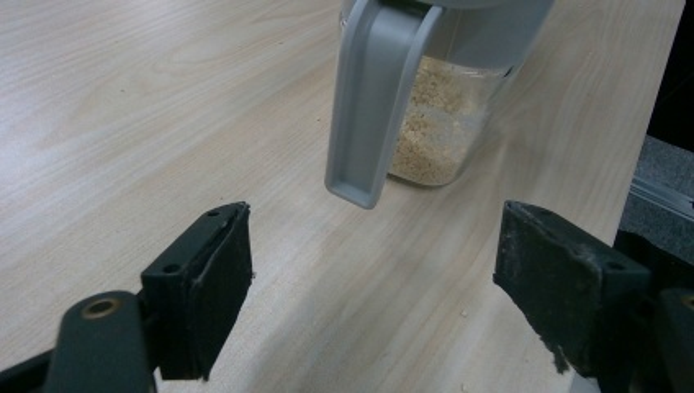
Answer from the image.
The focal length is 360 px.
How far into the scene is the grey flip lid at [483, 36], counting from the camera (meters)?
About 0.110 m from the camera.

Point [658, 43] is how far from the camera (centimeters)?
Depth: 29.7 cm.

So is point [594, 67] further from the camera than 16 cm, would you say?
Yes.

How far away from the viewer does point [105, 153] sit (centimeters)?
That's 16.9 cm.

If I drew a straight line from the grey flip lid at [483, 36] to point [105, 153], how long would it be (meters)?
Straight line: 0.171 m.

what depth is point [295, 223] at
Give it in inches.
6.1 in or so.

